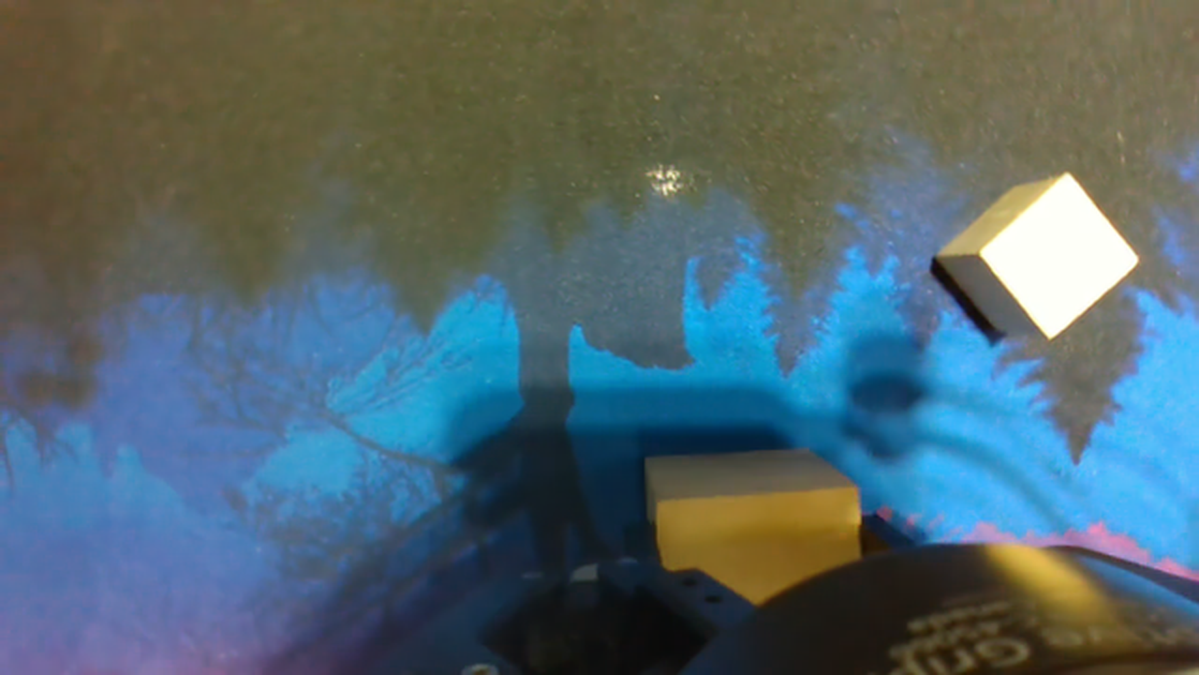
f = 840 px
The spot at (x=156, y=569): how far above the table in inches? 0.0 in
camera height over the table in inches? 9.6 in
